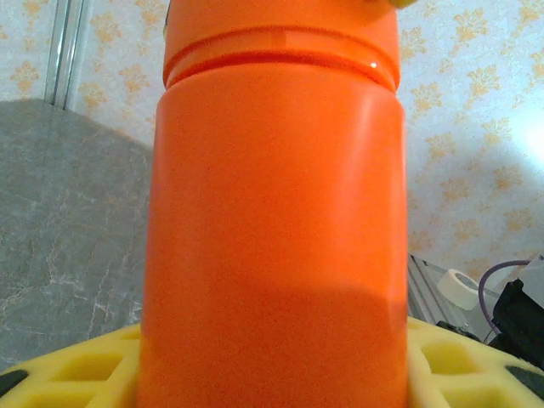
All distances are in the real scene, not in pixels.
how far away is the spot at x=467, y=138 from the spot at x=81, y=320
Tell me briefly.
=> Looks like 64.9 cm.
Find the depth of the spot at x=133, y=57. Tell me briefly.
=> Maybe 60.4 cm.
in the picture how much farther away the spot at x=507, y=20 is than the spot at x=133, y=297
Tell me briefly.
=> The spot at x=507, y=20 is farther by 22.7 cm.
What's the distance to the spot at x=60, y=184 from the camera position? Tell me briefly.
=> About 40.7 cm.
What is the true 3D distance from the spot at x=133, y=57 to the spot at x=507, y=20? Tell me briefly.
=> They're about 63.5 cm apart.
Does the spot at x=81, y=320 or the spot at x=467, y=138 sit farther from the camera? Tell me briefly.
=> The spot at x=467, y=138.
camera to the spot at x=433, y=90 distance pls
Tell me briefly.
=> Estimated at 57.9 cm.
